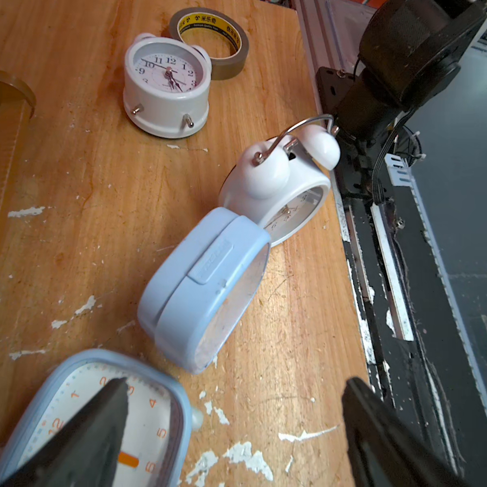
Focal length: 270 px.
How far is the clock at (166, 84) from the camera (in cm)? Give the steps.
True size ~ 9.2 cm
Opposite edges: (162, 136), (170, 38)
Apparent size = sqrt((170 - 162)**2 + (136 - 38)**2) = 98 px
Distance from the camera = focal length * true size / apparent size = 270 * 9.2 / 98 = 25.3 cm
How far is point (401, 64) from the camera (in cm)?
25.3
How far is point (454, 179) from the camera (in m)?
0.379
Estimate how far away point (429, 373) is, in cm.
25.5
